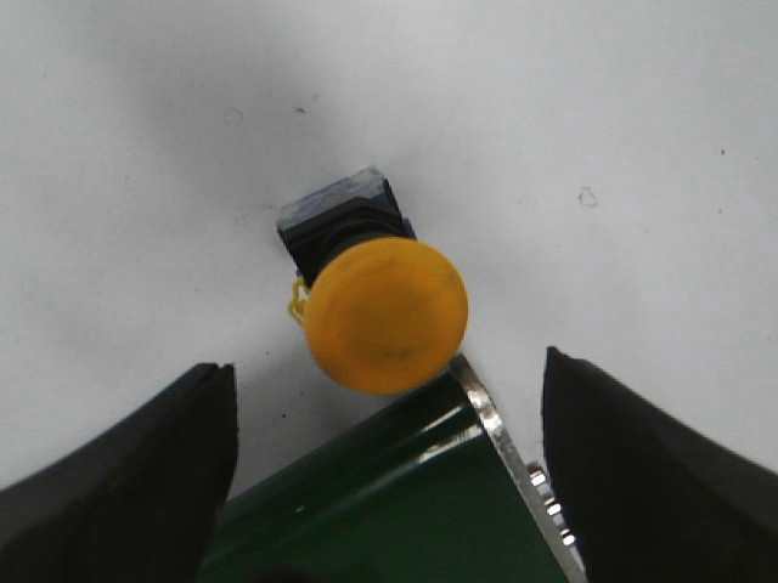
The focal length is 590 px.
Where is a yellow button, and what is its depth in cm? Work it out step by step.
Pixel: (387, 304)
Edge pixels: (305, 315), (467, 315)
Size in pixels = 467 - 305 = 162 px
Physical size ≈ 3.8 cm
Depth = focal length * physical size / size in pixels = 590 * 3.8 / 162 = 13.8 cm
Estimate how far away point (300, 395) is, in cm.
22.0
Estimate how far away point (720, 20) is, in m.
0.210
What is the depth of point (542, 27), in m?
0.197
